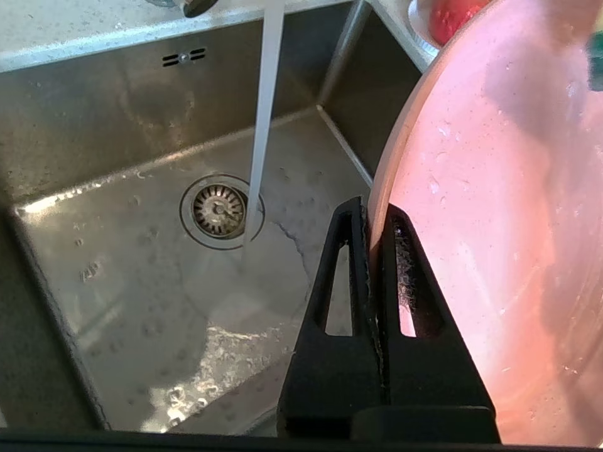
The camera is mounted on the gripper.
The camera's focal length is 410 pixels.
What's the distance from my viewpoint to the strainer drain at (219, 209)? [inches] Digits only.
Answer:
22.0
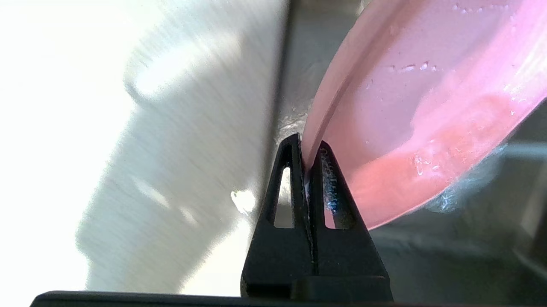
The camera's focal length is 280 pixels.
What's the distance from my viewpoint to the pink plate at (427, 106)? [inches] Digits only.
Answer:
6.6
